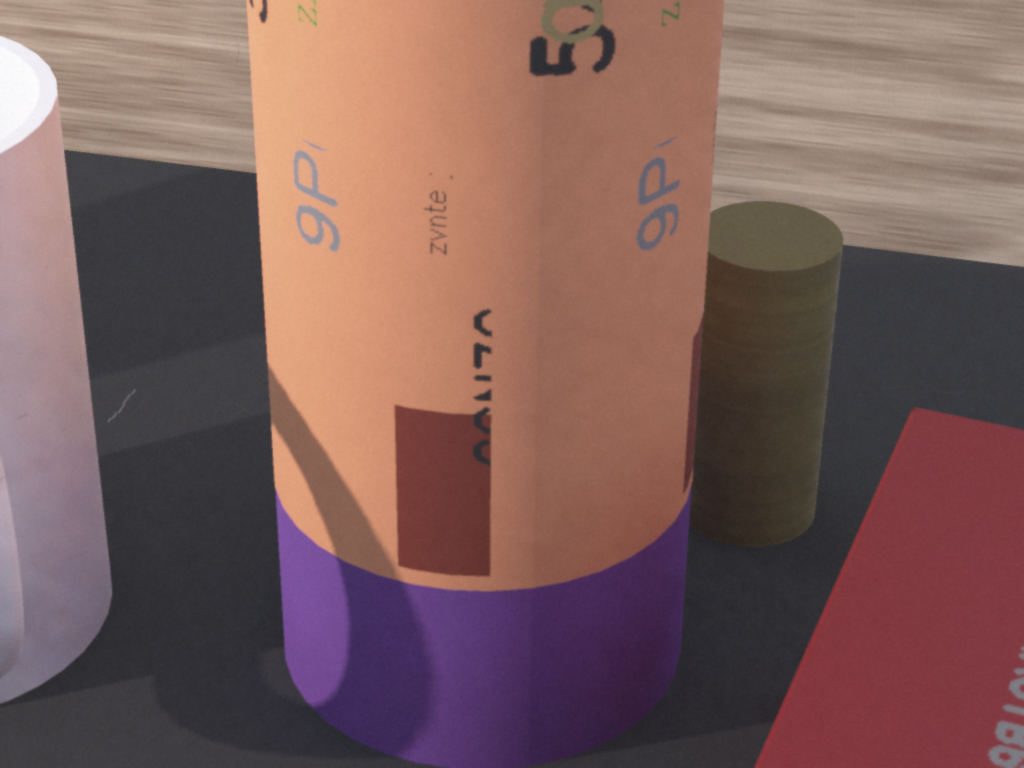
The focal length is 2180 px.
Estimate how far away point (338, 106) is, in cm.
32.5
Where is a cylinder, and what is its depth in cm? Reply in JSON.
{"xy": [763, 371], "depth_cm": 42.1}
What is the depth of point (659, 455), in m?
0.368
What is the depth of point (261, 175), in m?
0.353
